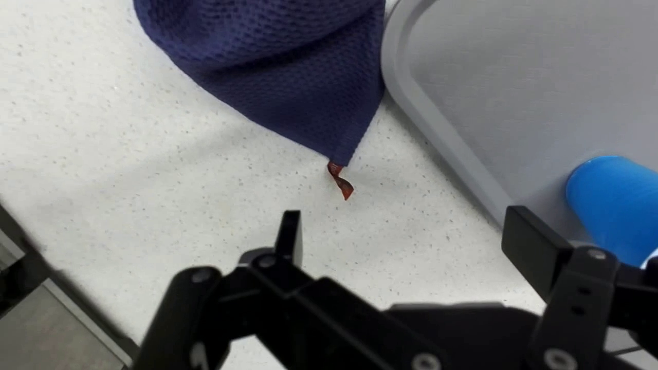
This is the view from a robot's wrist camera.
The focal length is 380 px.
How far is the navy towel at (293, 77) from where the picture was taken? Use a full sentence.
The navy towel at (293, 77) sits 27.0 cm from the camera.

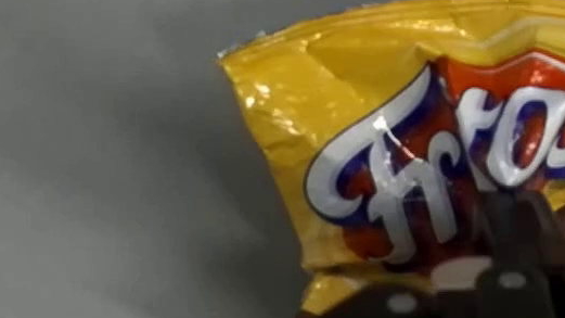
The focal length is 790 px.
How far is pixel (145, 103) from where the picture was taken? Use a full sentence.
Pixel (145, 103) sits 23.1 cm from the camera.

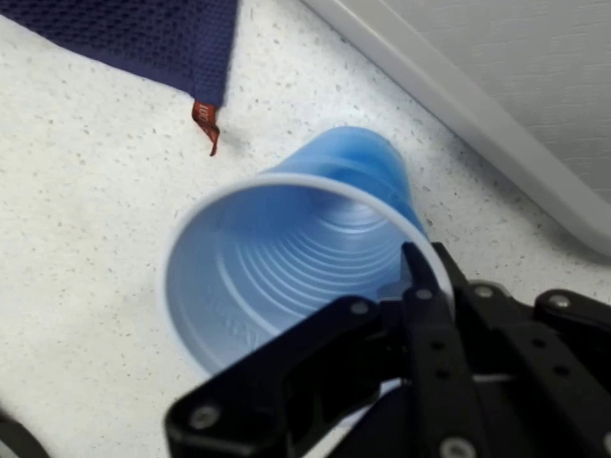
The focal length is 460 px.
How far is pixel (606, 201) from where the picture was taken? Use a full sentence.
Pixel (606, 201) sits 21.6 cm from the camera.

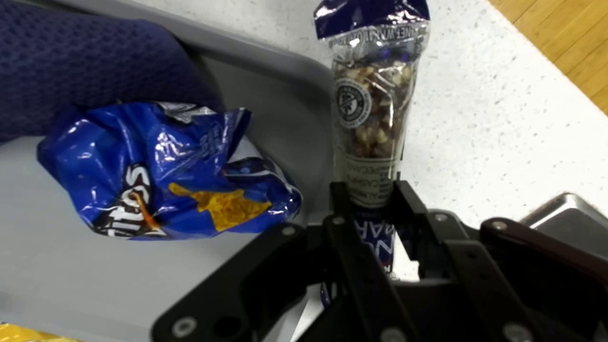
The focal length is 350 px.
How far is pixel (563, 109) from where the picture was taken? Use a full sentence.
Pixel (563, 109) sits 20.6 cm from the camera.

